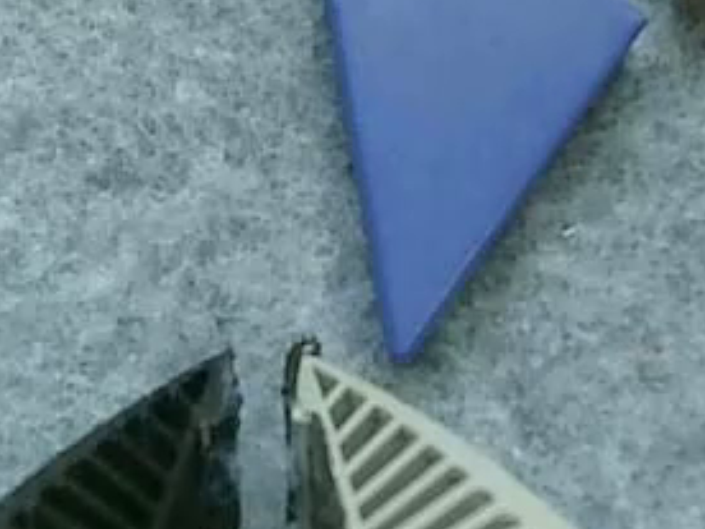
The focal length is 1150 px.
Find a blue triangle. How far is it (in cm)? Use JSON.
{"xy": [443, 93], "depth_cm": 12.6}
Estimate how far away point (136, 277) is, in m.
0.135
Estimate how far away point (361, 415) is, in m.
0.112
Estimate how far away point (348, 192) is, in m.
0.135
